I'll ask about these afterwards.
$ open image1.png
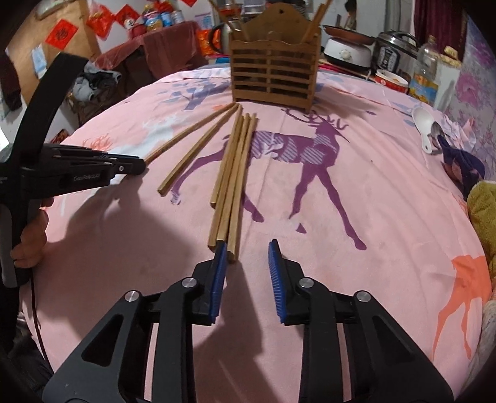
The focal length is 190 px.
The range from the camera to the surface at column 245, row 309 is 104 mm.
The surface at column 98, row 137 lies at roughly 267 mm from the camera.
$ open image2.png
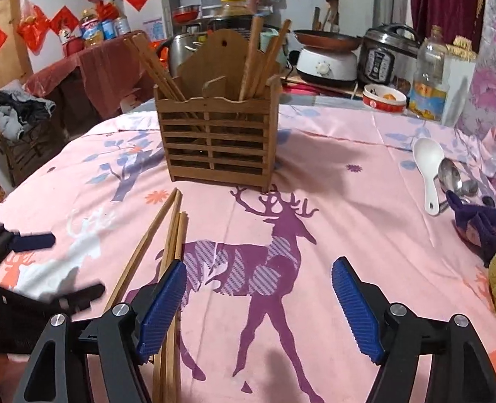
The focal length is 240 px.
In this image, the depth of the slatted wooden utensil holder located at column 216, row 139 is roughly 272 mm.
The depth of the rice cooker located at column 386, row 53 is 569 mm.
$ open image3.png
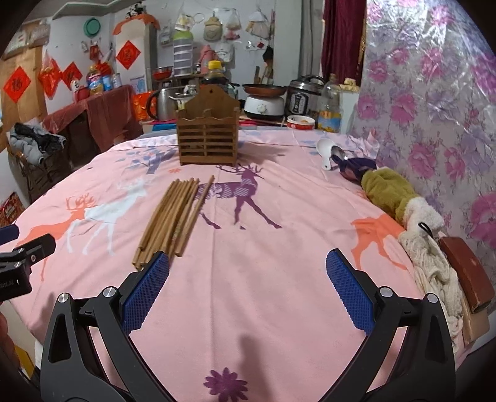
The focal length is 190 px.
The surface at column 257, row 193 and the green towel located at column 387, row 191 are 240 mm apart.
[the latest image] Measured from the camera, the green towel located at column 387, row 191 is 276 mm away.
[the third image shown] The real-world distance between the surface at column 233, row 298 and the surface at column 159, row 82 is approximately 2480 mm.
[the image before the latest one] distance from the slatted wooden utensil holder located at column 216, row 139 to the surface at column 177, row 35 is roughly 900 mm
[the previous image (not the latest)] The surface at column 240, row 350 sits 152 mm from the camera.
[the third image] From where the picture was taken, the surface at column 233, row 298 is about 170 mm away.
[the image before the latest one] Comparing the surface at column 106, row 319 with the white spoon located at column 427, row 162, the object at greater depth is the white spoon located at column 427, row 162.
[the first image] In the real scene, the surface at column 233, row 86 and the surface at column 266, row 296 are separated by 325 mm, point to point.
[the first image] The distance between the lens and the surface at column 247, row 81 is 283 mm.
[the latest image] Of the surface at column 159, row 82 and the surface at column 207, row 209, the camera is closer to the surface at column 207, row 209.
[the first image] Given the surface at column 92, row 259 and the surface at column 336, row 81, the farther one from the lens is the surface at column 336, row 81.
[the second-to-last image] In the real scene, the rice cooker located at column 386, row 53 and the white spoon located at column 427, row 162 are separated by 509 mm, point to point.
